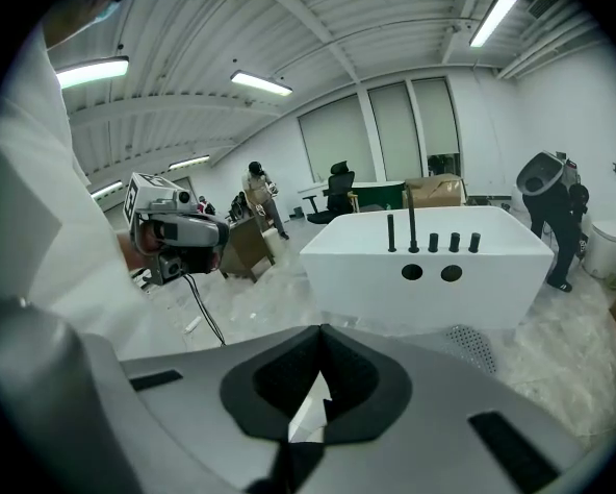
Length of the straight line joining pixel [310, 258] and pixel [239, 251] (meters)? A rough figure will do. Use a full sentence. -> A string stretched from pixel [310, 258] to pixel [239, 251] would measure 1.1 m.
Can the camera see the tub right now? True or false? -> True.
